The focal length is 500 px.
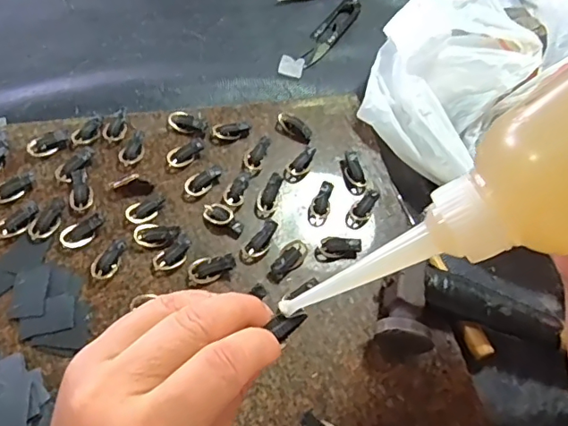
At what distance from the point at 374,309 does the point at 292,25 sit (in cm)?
26.7

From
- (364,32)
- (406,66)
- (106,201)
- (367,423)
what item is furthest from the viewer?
(364,32)

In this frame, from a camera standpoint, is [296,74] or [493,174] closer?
[493,174]

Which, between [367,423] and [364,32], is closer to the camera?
[367,423]

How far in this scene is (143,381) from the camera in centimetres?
15.7

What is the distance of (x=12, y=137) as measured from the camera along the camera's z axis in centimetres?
30.8

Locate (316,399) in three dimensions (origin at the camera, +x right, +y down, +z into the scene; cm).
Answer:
(1.6, 9.7, 27.1)

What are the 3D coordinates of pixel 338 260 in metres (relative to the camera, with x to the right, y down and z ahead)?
(0.032, 0.028, 0.304)

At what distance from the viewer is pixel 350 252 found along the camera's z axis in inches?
12.14

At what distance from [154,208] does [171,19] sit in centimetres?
20.8

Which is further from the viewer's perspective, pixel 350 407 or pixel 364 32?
pixel 364 32

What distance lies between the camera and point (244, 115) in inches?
13.84

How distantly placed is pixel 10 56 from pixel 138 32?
0.104 metres

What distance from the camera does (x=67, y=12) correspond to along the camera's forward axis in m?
0.410

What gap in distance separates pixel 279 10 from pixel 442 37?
0.542 ft

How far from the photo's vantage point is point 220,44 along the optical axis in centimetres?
40.8

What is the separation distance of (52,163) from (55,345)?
0.117 m

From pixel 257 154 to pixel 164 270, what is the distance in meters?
0.098

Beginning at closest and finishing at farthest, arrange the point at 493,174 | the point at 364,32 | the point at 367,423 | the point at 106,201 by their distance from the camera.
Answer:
the point at 493,174 → the point at 367,423 → the point at 106,201 → the point at 364,32

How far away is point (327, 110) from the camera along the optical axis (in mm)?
364

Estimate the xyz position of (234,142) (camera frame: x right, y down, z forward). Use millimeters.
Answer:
(-34, -48, 339)

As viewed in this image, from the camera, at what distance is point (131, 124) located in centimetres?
33.2

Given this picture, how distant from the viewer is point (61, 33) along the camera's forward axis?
1.299 ft
